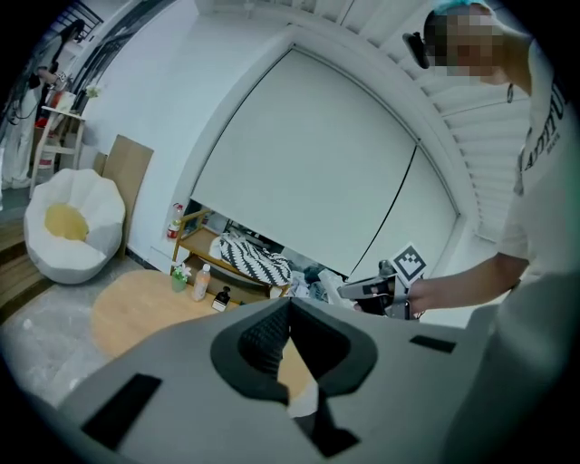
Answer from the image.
What's the camera depth reading for pixel (x=267, y=208)? Tell me briefly.

The camera sees pixel (x=267, y=208) at a depth of 115 cm.

How far away from the viewer does pixel (x=391, y=276) sit? Tell me briefly.

The z-distance from the camera to pixel (x=391, y=276) is 22 cm.

Which one is more distant from the lens: pixel (x=382, y=254) or pixel (x=308, y=133)? Tell me briefly.

Of pixel (x=382, y=254) and pixel (x=308, y=133), the one farther from the camera is pixel (x=382, y=254).

What is the depth value of pixel (x=369, y=162)? Tell me briefly.

Pixel (x=369, y=162) has a depth from the camera of 116 cm.

What's the length of the vector from pixel (x=308, y=133) to pixel (x=369, y=162)? Tell me briefly.

The 3D distance between pixel (x=308, y=133) and pixel (x=369, y=162) comes to 65 cm.

distance from pixel (x=260, y=198) to pixel (x=382, y=254)? Tell me briefly.

The vector from pixel (x=260, y=198) to pixel (x=382, y=254) has a length of 150 cm.

Checking: how far is pixel (x=260, y=198) from my camera right now? Tell me briefly.

The range from the camera to pixel (x=260, y=198) is 112 cm.

